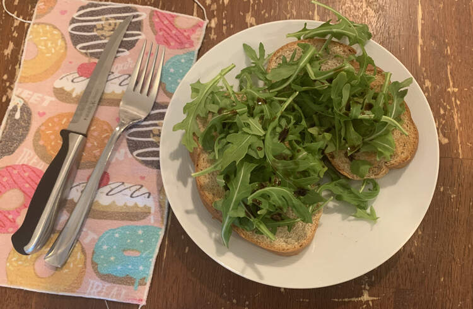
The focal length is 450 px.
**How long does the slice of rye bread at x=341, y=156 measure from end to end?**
12.8 cm

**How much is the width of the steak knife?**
1.8 cm

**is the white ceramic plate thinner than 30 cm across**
yes

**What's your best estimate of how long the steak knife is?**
21.6 cm

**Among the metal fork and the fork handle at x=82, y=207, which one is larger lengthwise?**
the metal fork

